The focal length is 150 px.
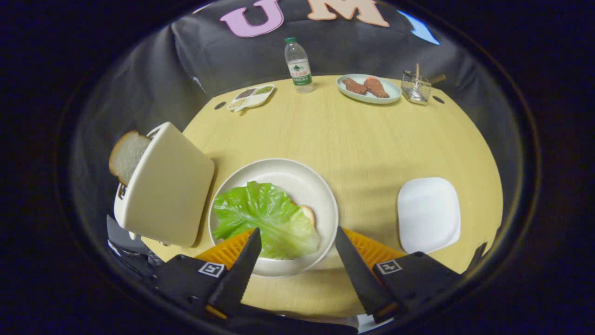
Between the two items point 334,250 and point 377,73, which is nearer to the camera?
point 334,250

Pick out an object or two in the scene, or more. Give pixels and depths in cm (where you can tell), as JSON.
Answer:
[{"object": "round wooden table", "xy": [363, 139], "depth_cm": 29.6}, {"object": "green lettuce leaf", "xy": [267, 219], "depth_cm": 21.4}, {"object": "water bottle", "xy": [298, 65]}, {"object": "white square tray", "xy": [428, 214], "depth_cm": 18.1}, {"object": "small wire basket", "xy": [416, 86]}, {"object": "cream toaster", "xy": [165, 186]}]

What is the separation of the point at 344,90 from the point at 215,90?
0.745 m

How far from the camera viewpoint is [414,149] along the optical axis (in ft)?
0.854

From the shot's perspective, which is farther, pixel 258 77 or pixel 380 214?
pixel 258 77

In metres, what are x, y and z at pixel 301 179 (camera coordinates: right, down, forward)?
(0.000, 0.011, 0.254)

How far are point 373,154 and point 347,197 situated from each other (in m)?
0.115

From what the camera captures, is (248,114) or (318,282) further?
(248,114)

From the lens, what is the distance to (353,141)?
0.297 metres

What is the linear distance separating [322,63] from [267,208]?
739mm

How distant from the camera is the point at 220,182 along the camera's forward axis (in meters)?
0.298

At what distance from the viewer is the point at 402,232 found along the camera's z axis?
0.177 m

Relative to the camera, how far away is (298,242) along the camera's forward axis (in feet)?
0.634

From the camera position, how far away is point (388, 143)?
0.280 metres

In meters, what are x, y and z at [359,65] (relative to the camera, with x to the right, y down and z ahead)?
(0.270, -0.585, 0.500)

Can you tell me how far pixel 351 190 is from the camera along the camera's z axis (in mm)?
241

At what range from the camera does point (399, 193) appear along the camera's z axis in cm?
21.3

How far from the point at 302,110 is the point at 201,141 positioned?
0.338 m
